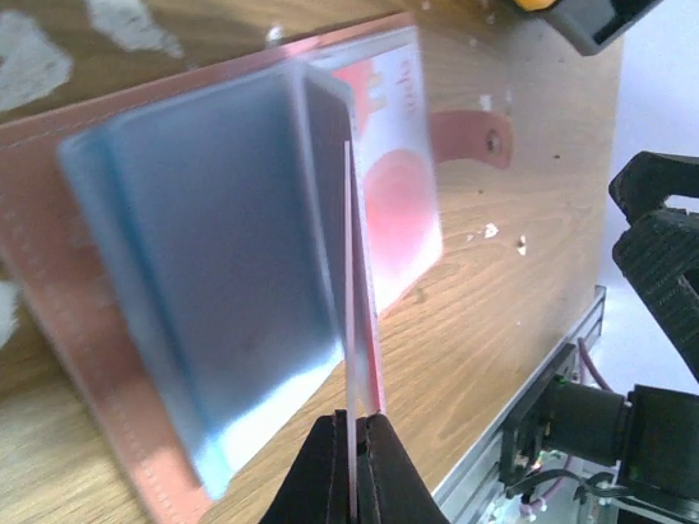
- please estimate depth for pixel x=249, y=198
Roughly is fine.
- Approx. 133 millimetres.
- please estimate depth for pixel x=570, y=158
Roughly is fine.
- Approx. 434 millimetres.
- please estimate depth for pixel x=143, y=353
Roughly is fine.
- Approx. 116 millimetres.
- please estimate depth for pixel x=14, y=152
Roughly is fine.
- Approx. 90 millimetres.
- please estimate depth for pixel x=477, y=28
Roughly is fine.
- Approx. 243 millimetres.
